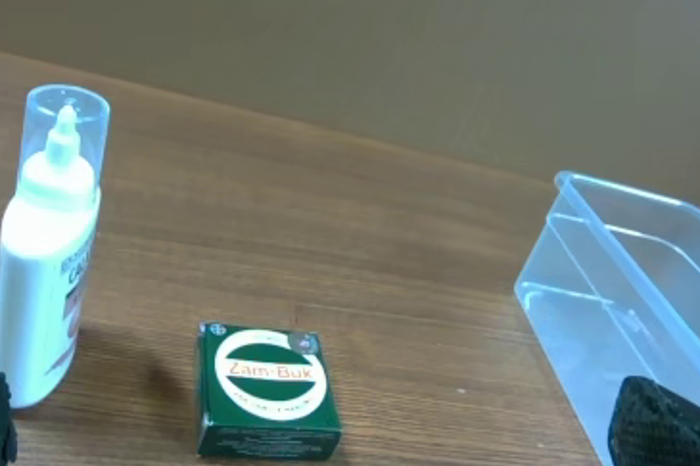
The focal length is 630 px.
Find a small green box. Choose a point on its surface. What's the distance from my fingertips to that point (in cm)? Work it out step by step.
Where the fingertips would meet: pixel (311, 408), depth ~ 9.5 cm
Small green box: pixel (269, 390), depth ~ 28.9 cm
Ahead = object depth - fingertip depth = 28.9 - 9.5 = 19.4 cm
Right of the fingertips ~ -2.1 cm
Down from the fingertips ~ 6.0 cm
Straight-line distance = sqrt(ahead**2 + right**2 + down**2) = sqrt(19.4**2 + (-2.1)**2 + 6.0**2) = 20.4 cm
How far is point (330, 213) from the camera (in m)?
0.50
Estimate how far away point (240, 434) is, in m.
0.28
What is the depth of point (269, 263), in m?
0.42
